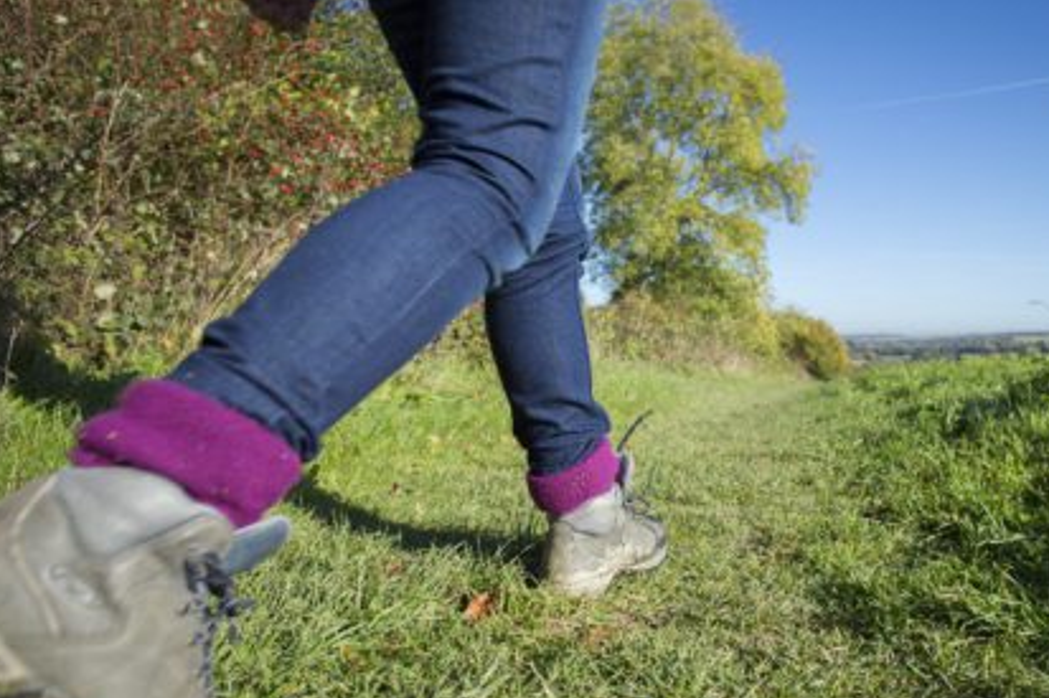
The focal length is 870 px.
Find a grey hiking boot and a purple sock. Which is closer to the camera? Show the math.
Grey hiking boot: pixel (603, 541), depth ≈ 100.1 cm
Purple sock: pixel (191, 447), depth ≈ 55.8 cm
Compare the depths: 55.8 < 100.1
Answer: purple sock
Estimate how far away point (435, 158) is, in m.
0.665
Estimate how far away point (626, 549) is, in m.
1.027
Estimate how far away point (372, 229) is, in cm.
61.1
